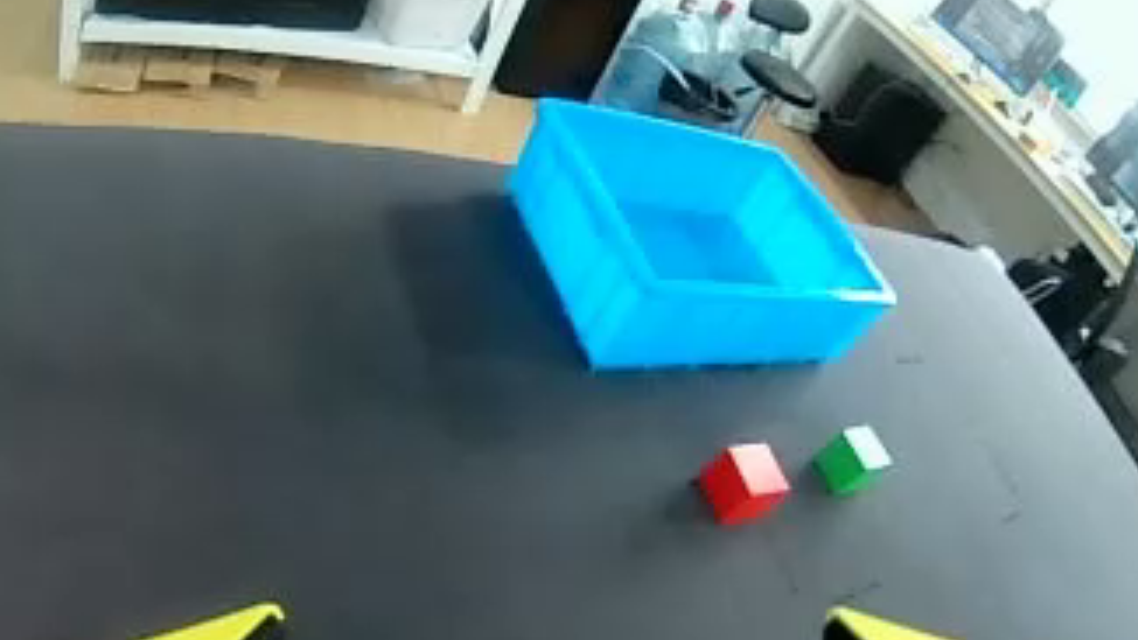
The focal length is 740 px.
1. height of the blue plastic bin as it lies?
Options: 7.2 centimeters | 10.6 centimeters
7.2 centimeters
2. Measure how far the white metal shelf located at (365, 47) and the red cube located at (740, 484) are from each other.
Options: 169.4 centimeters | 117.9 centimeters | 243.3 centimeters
169.4 centimeters
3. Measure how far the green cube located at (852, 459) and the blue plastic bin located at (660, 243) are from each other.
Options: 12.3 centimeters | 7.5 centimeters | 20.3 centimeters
20.3 centimeters
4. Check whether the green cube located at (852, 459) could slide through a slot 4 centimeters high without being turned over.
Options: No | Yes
Yes
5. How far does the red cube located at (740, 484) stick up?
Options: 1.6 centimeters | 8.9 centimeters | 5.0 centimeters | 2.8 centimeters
2.8 centimeters
